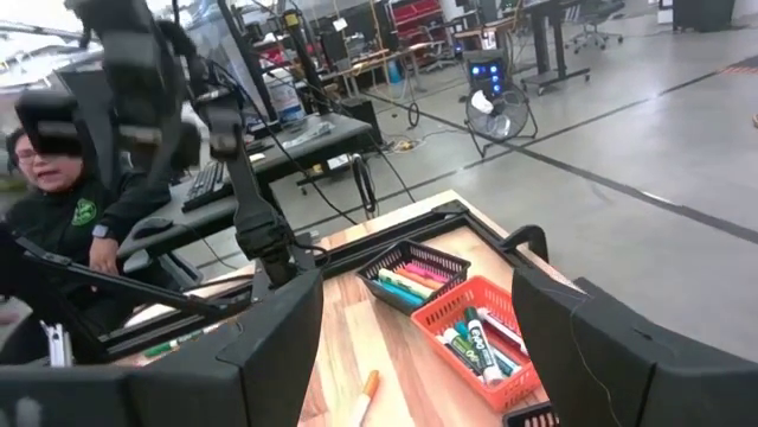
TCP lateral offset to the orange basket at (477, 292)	right: 0.12m
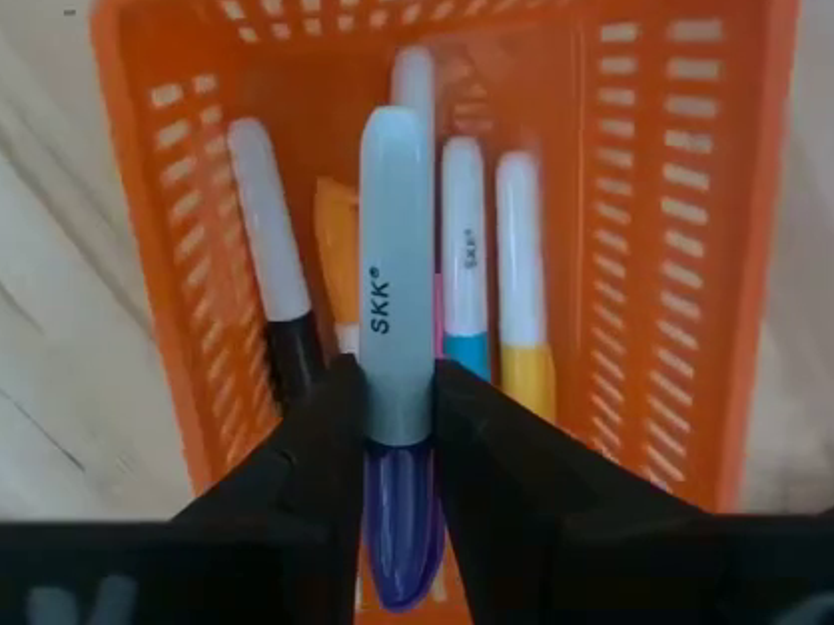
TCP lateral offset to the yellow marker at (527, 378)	right: 0.04m
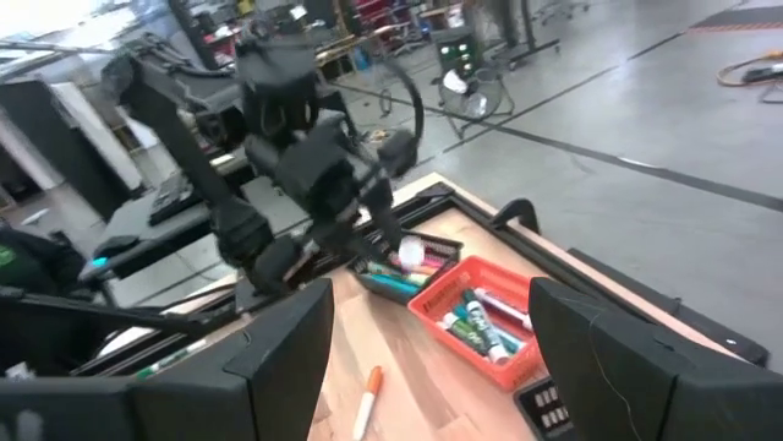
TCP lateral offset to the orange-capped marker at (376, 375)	left: 0.03m
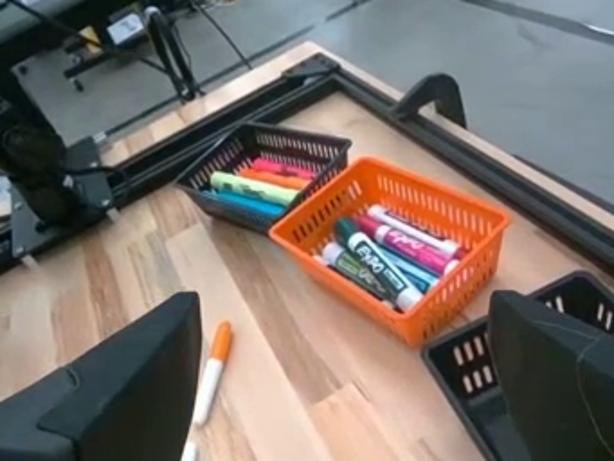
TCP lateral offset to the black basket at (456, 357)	right: 0.09m
